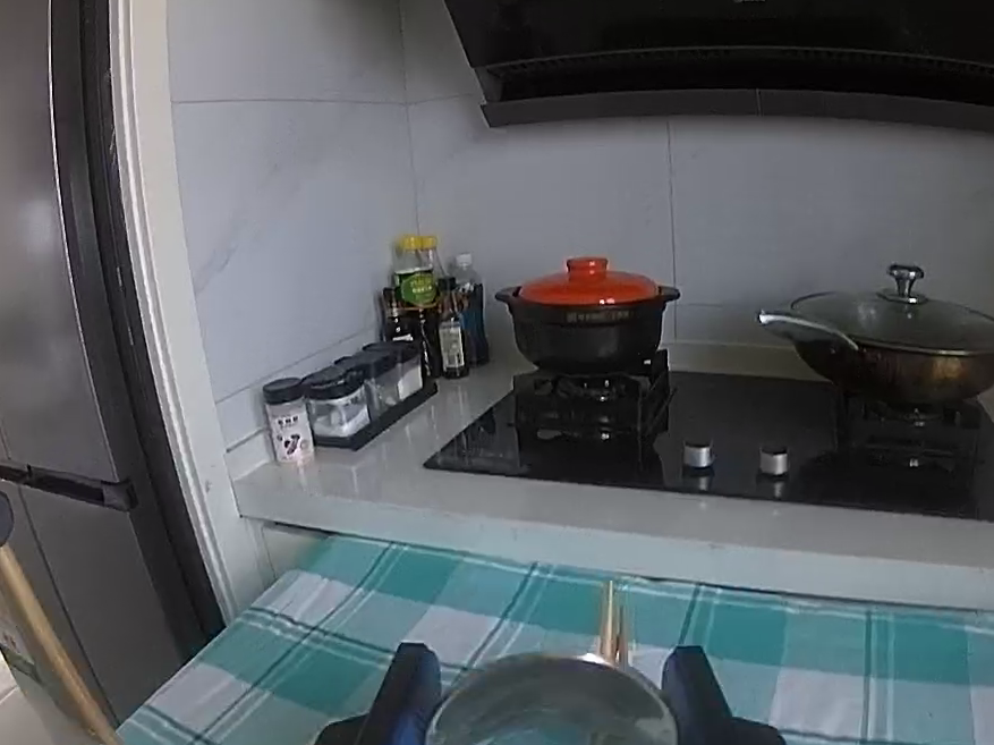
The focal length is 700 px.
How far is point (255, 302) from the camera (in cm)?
86.9
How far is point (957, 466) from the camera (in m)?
0.748
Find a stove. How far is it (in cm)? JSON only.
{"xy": [742, 440], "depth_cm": 86.4}
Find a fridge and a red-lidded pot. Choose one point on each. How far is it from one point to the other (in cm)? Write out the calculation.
Fridge: at (17, 202), depth ≈ 74.5 cm
Red-lidded pot: at (589, 327), depth ≈ 86.7 cm
Gap across the image ≈ 86.0 cm
Depth gap = 86.7 - 74.5 = 12.2 cm
Straight-line distance = √(gap across the image² + depth gap²) = √(86.0² + 12.2²) = 86.9 cm
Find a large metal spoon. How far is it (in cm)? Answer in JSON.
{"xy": [550, 736], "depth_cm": 11.2}
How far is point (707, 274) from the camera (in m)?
1.114
